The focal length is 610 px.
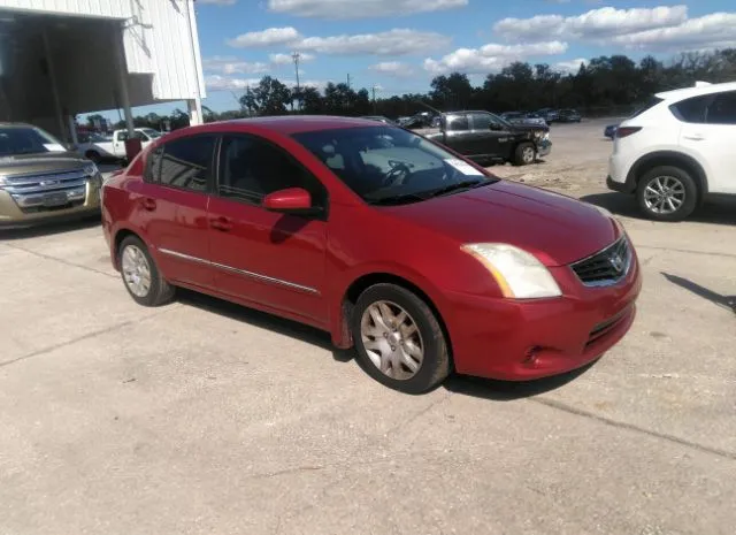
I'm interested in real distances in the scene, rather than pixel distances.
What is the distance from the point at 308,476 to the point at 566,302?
5.09ft

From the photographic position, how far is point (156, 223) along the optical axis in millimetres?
5039

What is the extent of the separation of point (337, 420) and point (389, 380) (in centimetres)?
45

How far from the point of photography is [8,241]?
30.9 ft

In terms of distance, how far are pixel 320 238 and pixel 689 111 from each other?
6.05 metres

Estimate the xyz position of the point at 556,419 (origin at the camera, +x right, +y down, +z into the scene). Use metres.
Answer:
(1.00, 0.81, 3.28)

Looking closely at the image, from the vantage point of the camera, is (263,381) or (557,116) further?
(557,116)

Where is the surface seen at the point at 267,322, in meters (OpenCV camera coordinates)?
(-0.81, 0.45, 4.96)

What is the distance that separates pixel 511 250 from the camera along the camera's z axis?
3230 millimetres

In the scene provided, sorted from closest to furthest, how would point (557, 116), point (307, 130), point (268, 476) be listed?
point (268, 476), point (307, 130), point (557, 116)

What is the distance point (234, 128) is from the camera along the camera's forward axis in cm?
454

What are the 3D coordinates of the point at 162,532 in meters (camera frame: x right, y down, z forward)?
(-0.86, 1.11, 2.57)

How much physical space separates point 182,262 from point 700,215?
6936 mm

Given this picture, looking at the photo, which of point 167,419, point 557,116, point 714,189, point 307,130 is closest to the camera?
point 167,419

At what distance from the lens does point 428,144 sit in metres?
4.88

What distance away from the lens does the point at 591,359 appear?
3420 millimetres

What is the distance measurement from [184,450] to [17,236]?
8156mm

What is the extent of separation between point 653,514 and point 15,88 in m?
36.1

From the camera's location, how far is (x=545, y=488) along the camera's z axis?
271 centimetres

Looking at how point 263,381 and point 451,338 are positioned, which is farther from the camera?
point 263,381

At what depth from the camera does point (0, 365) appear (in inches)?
176

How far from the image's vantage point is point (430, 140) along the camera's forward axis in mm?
5031

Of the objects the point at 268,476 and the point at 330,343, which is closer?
the point at 268,476
